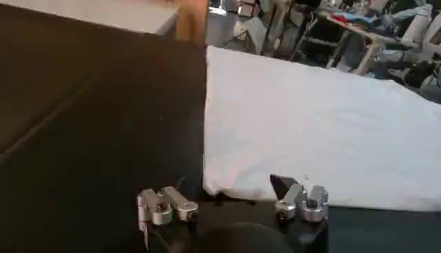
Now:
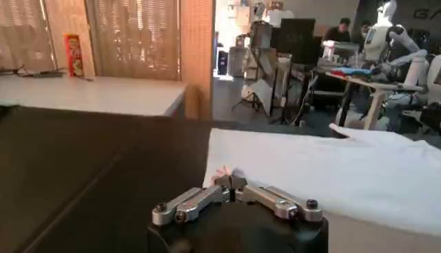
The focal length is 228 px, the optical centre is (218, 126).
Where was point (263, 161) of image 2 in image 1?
[259, 90]
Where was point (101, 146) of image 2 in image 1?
[86, 55]
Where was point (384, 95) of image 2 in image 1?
[379, 48]
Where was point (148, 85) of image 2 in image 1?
[135, 0]
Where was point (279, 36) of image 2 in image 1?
out of view
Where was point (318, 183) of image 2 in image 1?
[310, 115]
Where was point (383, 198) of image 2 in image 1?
[368, 133]
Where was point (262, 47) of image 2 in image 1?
out of view
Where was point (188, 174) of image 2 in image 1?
[182, 93]
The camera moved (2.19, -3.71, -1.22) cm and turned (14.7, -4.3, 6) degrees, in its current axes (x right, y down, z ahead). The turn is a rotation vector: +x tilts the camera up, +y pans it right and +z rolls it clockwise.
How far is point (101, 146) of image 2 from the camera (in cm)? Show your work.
In image 1: (86, 55)
Lens distortion: small
Without the rotation = (86, 55) rotated by (-14.7, 4.3, -6) degrees = (109, 129)
Parallax in y = 129 - 146 = -17 px
Pixels from centre = 129 - 126 = 3 px
Depth = (focal length × move down - pixels from centre × move ahead) / parallax = (228 × (-3.71) - 3 × (-1.22)) / (-17) = (-845.88 - (-3.66)) / (-17) = -842.22 / (-17) = 49.5 cm
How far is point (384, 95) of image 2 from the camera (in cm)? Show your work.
In image 1: (379, 48)
Lens distortion: small
Without the rotation = (379, 48) rotated by (-14.7, 4.3, -6) degrees = (389, 90)
Parallax in x = 389 - 384 = 5 px, too small to triangulate
Depth by eye ≈ 166.5 cm
